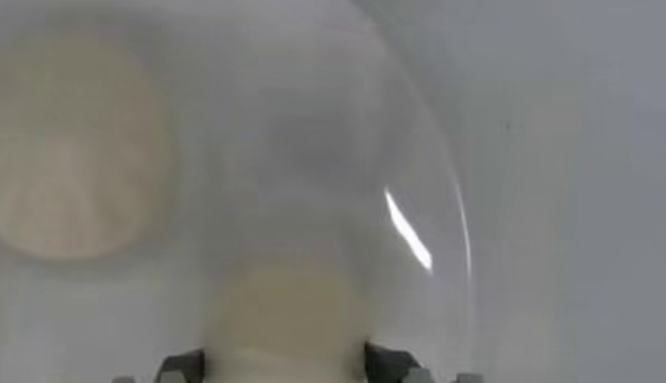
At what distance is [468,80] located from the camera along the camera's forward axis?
0.282 m

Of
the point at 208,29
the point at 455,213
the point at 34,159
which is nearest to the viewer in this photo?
the point at 34,159

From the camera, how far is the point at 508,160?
11.49 inches

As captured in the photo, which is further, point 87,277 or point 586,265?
point 586,265

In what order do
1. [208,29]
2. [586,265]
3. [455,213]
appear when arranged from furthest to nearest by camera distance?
[586,265]
[455,213]
[208,29]

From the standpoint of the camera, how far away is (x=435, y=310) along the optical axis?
0.250m

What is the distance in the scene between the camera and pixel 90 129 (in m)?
0.197

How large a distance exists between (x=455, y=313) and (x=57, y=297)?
0.171 metres

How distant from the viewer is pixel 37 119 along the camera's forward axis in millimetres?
190

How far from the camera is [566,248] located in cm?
30.8

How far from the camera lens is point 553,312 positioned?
30.4 cm

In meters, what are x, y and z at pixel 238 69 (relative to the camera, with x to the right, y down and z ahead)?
(-0.038, -0.048, 0.219)

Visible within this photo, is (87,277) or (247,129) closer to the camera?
(87,277)

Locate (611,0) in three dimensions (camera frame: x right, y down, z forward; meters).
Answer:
(0.146, -0.100, 0.320)

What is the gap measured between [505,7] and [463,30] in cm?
2.8

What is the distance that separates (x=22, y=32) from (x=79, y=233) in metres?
0.075

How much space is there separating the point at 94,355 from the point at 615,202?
28.1 cm

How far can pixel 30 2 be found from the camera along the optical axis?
185 mm

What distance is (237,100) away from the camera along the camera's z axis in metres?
0.222

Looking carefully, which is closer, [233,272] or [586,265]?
[233,272]

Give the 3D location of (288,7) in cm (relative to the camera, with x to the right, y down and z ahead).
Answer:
(-1.8, -7.0, 21.7)

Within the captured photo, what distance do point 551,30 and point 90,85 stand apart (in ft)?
0.757

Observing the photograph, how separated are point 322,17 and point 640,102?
0.670 ft
